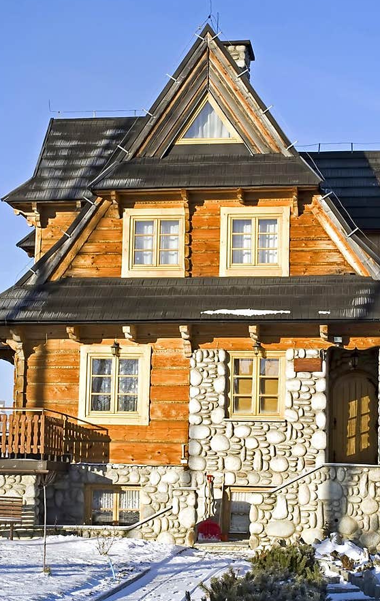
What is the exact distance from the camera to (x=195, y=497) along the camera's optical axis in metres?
20.0

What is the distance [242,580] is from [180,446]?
993 cm

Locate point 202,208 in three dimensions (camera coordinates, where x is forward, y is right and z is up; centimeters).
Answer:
(2163, 28, 204)

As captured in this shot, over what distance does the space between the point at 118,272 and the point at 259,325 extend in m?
3.66

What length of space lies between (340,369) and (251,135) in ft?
18.8

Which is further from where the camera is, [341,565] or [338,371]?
[338,371]

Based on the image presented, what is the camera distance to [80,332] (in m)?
21.1

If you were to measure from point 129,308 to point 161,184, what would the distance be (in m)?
2.92

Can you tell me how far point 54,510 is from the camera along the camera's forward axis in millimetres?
20473

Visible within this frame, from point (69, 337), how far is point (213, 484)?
4555mm

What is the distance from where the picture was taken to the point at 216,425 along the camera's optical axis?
2031 centimetres

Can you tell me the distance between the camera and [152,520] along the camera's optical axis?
20.0 m

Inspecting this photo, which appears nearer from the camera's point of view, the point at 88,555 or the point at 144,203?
the point at 88,555

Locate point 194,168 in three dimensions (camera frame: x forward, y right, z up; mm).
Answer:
(21624, 99, 2931)

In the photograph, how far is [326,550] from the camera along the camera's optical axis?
17.6m

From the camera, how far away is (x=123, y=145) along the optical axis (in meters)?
22.4

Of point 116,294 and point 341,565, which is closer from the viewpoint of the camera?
point 341,565

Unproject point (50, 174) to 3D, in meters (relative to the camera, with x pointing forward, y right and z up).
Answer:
(24.72, -3.53, 3.19)

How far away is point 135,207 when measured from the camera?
21905mm

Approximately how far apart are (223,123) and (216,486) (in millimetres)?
8280

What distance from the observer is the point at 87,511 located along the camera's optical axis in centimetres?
2055
